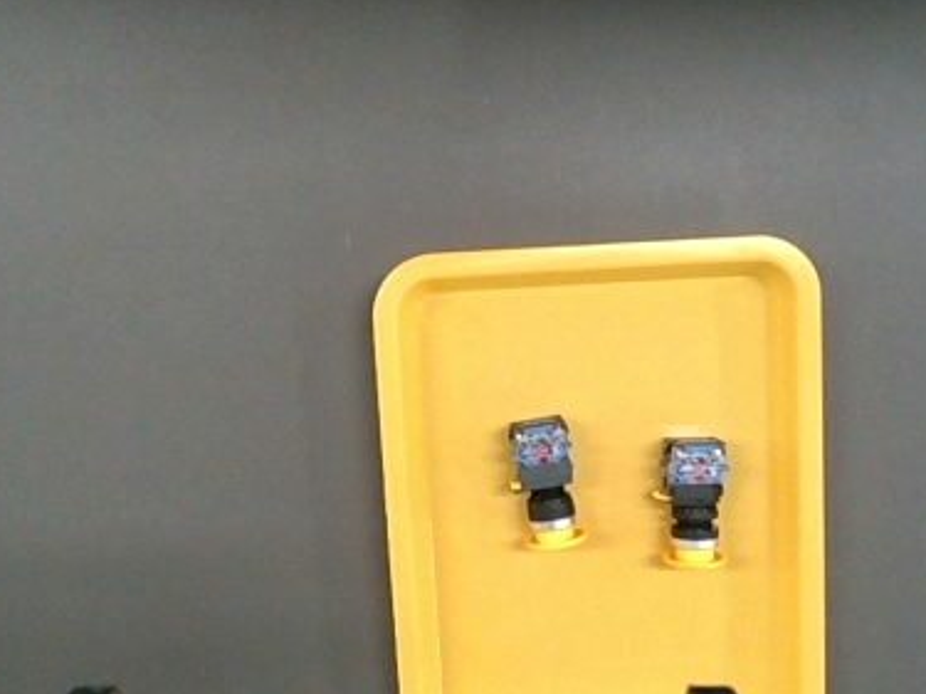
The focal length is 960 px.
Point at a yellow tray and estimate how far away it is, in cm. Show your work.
Position in the image: (549, 665)
Endpoints: (387, 523), (821, 499)
Apparent size = sqrt((821 - 387)^2 + (523 - 499)^2) = 435 px
True size ≈ 26.4 cm
Depth = focal length * true size / apparent size = 960 * 26.4 / 435 = 58.3 cm
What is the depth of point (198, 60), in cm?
58.1
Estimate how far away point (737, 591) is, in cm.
61.2
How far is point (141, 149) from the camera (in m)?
0.588
